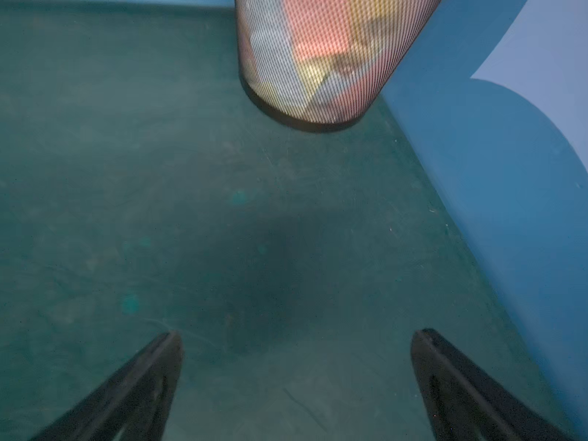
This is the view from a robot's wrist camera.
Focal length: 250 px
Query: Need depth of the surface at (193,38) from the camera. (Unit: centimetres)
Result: 33.3
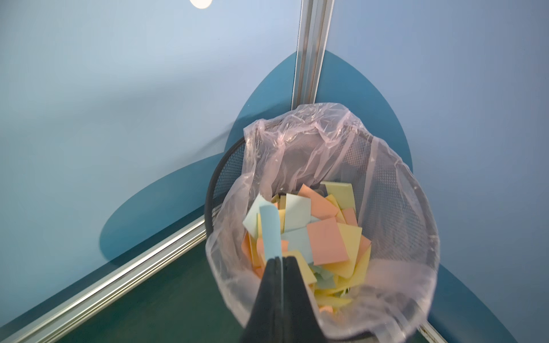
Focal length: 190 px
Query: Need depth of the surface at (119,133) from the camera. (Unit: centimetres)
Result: 23.9
